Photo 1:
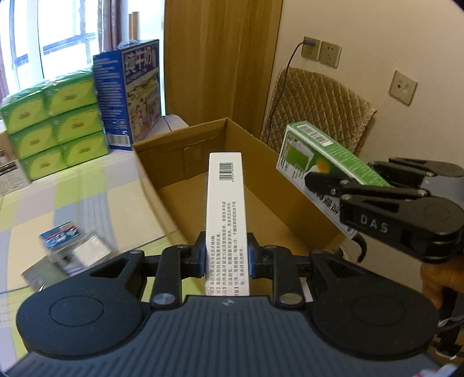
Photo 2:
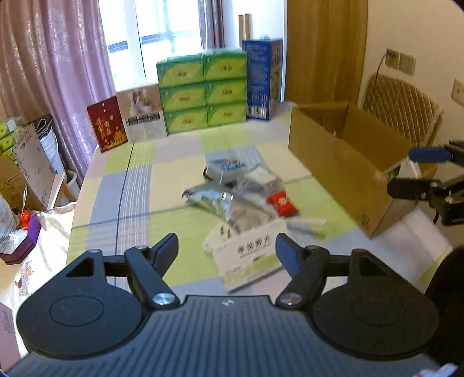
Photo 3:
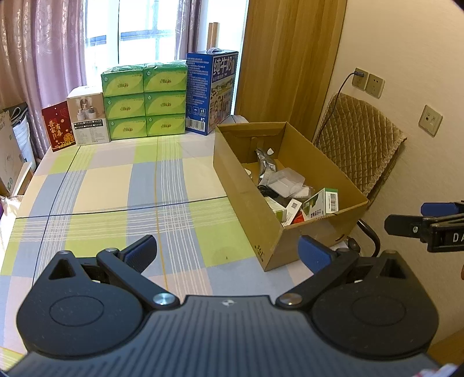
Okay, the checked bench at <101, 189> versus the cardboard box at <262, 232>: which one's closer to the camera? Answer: The cardboard box.
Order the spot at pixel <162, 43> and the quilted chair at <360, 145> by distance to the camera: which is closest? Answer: The quilted chair at <360, 145> is nearer the lens.
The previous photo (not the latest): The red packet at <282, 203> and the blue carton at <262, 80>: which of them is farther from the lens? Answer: That would be the blue carton.
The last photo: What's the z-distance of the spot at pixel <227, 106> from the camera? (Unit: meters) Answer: I'd estimate 0.817 m.
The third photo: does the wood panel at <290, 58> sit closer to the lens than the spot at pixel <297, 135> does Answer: No.
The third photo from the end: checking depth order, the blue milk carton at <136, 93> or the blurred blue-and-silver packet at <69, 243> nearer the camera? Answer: The blurred blue-and-silver packet is nearer the lens.
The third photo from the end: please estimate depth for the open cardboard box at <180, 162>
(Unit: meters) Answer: Somewhere near 0.448 m.
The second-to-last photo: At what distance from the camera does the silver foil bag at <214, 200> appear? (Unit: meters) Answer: About 0.388 m.
